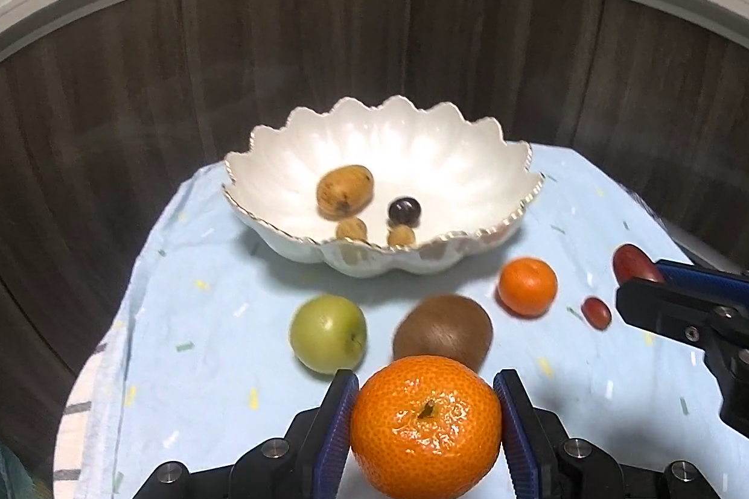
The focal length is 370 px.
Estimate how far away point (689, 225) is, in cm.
45.9
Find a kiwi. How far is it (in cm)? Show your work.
Location: (451, 327)
Edges: (400, 323), (491, 336)
Size in the image = sqrt((491 - 400)^2 + (336 - 323)^2) = 92 px
Physical size ≈ 5.4 cm
Depth = focal length * physical size / size in the image = 370 * 5.4 / 92 = 21.7 cm
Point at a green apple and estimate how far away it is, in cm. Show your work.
Location: (327, 330)
Edges: (328, 294), (328, 374)
Size in the image = 374 - 294 = 80 px
Physical size ≈ 4.7 cm
Depth = focal length * physical size / size in the image = 370 * 4.7 / 80 = 21.7 cm
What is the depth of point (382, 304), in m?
0.271
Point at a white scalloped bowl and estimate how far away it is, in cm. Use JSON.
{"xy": [471, 183], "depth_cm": 37.8}
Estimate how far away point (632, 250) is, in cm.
13.6
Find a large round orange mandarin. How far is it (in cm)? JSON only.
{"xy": [424, 431], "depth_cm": 9.0}
